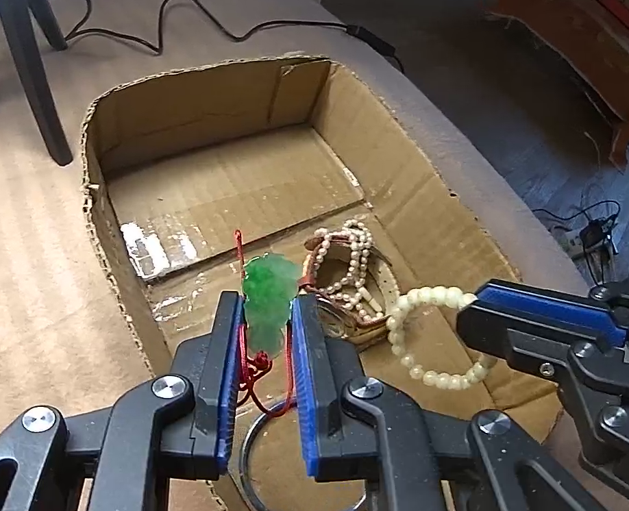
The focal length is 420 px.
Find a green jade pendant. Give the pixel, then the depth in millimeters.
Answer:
(270, 291), 119 millimeters

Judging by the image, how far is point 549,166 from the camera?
0.97 metres

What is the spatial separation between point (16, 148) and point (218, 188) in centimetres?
14.8

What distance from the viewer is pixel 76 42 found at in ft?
0.95

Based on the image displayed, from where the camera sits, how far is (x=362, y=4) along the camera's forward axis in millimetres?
1118

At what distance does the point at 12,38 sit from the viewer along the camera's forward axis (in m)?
0.17

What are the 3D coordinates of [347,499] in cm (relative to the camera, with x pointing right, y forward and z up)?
(2.0, 18.8, -12.4)

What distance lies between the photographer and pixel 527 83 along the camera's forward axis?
1172mm

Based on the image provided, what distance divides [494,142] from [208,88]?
0.89 m

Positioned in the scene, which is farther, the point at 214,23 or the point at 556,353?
the point at 214,23

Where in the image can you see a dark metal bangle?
(298,507)

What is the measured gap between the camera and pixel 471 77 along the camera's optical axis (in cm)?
106.1

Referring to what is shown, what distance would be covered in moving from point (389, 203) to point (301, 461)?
16.3cm

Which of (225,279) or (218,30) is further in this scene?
(218,30)

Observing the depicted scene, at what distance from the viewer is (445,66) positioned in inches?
41.42

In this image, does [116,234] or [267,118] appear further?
[267,118]

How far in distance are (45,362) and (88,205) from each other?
3.54 inches

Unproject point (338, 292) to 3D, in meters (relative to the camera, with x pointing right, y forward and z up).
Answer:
(0.014, 0.243, -0.021)

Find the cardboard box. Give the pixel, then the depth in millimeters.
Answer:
(209,116), 246 millimeters

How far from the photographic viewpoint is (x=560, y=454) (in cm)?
23.3
